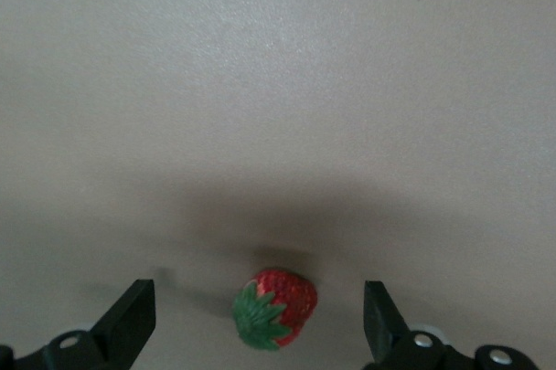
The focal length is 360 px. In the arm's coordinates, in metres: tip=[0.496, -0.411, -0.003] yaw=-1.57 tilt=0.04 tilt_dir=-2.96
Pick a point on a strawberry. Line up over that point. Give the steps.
Strawberry: at (274, 305)
Where the gripper would land: (260, 288)
Offset right in the image: about 0.007 m
Offset up in the image: about 0.001 m
Image right, in the arm's axes = (cos(yaw), sin(yaw)) = (cos(-1.57), sin(-1.57)) = (0.001, -1.000)
Image up, in the arm's axes = (-sin(yaw), cos(yaw)) = (1.000, 0.001)
Move = offset right * image right + offset up * image up = 0.007 * (0.001, -1.000) + 0.001 * (1.000, 0.001) = (0.001, -0.007) m
Goal = tip + move = (0.496, -0.411) + (0.001, -0.007) = (0.497, -0.418) m
Distance to move = sqrt(0.001^2 + (-0.007)^2) = 0.007 m
Lined up already (within 0.02 m)? 0.007 < 0.02, so yes
